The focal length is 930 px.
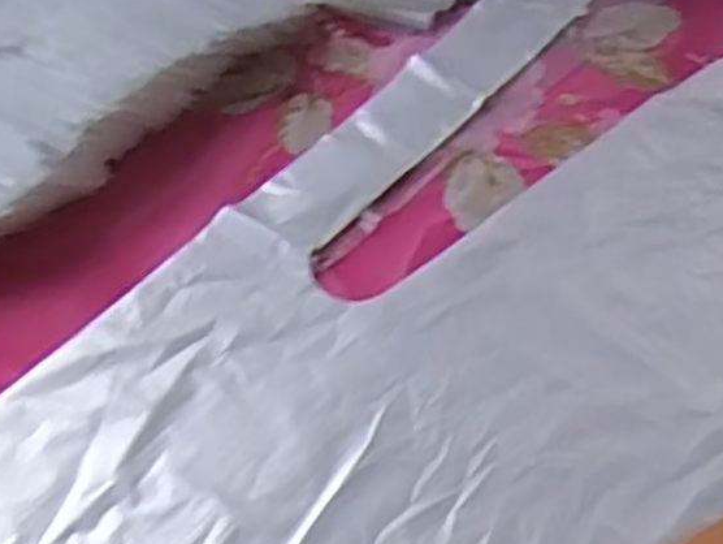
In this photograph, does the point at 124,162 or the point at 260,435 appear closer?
the point at 260,435

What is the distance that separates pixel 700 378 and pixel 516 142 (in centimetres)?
17.2

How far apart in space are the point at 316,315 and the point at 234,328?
1.54 inches

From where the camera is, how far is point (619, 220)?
500mm

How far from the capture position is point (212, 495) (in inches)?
15.24

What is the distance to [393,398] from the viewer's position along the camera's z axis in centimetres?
42.2

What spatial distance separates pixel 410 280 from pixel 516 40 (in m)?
0.216

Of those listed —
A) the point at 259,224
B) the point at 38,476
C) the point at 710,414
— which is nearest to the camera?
the point at 38,476

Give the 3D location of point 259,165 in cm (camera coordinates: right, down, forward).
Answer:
(-5.6, -5.8, 50.7)

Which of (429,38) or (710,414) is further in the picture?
(429,38)

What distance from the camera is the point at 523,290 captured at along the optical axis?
1.529 ft

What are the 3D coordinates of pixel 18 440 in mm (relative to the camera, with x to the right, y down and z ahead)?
(-145, 71, 394)

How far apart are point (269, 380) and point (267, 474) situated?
46mm

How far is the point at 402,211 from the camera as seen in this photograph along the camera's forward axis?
49.7 centimetres

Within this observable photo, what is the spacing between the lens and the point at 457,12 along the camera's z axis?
0.613 meters

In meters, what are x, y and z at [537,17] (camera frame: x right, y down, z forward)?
(0.116, -0.168, 0.615)

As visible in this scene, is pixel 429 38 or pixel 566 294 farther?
pixel 429 38

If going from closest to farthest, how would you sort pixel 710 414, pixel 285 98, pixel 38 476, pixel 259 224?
1. pixel 38 476
2. pixel 710 414
3. pixel 259 224
4. pixel 285 98

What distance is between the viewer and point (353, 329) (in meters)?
0.441

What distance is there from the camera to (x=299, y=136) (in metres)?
0.537

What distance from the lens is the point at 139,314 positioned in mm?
445

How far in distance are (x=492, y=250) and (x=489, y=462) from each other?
0.120m

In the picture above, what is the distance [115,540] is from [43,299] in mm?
133
